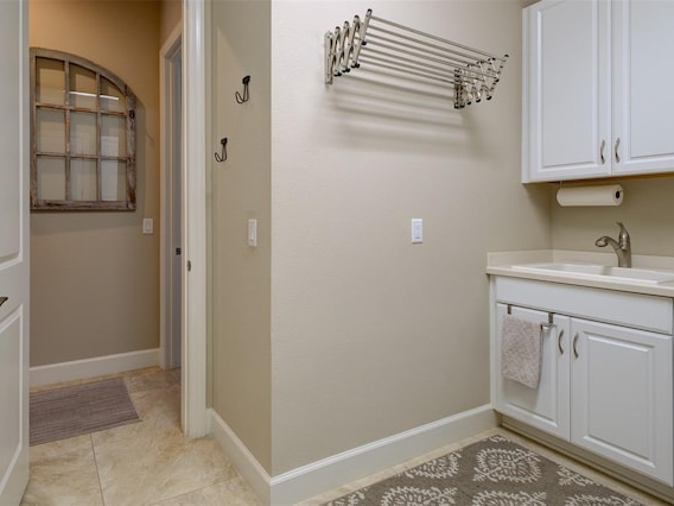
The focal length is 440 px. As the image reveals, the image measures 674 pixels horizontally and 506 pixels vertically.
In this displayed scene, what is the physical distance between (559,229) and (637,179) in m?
0.48

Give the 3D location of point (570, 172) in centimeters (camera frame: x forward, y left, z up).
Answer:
(228, -119, 41)

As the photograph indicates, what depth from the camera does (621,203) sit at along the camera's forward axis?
92.0 inches

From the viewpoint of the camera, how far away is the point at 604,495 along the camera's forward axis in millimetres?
1803

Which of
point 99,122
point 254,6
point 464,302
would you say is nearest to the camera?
point 254,6

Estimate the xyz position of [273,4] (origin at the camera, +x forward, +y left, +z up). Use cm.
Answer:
(165, 24, 92)

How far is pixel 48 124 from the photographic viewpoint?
2976mm

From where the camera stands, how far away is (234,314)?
6.74 feet

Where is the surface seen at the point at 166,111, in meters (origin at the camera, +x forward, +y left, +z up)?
(3.25, 1.24, 1.03)

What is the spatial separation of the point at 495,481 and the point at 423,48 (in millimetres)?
1931

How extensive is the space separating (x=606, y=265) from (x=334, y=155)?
167cm

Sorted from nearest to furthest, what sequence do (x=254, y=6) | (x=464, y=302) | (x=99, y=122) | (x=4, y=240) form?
(x=4, y=240), (x=254, y=6), (x=464, y=302), (x=99, y=122)

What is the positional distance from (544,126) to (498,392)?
1.43 m

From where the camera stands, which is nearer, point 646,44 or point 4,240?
point 4,240

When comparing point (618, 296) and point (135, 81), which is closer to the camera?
point (618, 296)

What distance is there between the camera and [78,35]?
308 cm

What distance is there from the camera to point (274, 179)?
1.67 metres

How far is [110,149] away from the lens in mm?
3191

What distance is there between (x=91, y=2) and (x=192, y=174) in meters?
1.87

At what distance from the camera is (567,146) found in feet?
7.47

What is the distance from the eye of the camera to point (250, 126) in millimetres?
1833

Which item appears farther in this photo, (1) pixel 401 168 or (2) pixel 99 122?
(2) pixel 99 122

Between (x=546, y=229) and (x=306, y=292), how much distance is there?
165 cm
